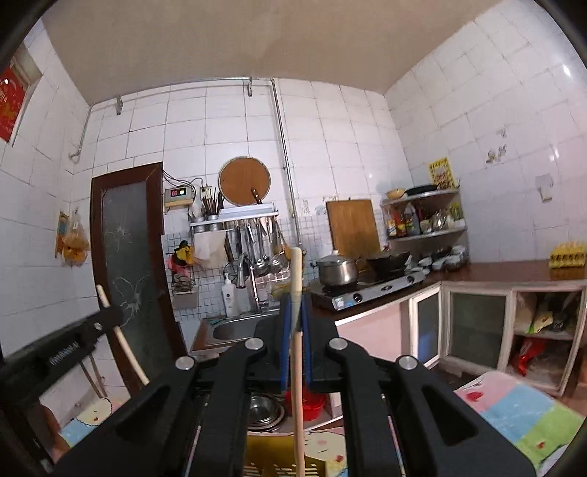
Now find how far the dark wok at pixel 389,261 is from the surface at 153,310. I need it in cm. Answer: 162.3
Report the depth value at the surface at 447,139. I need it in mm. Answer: 1522
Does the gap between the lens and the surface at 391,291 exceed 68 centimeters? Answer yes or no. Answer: yes
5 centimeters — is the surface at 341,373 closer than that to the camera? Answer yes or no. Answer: no
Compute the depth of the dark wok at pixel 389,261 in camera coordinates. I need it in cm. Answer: 134.5
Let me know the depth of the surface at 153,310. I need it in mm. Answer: 1299
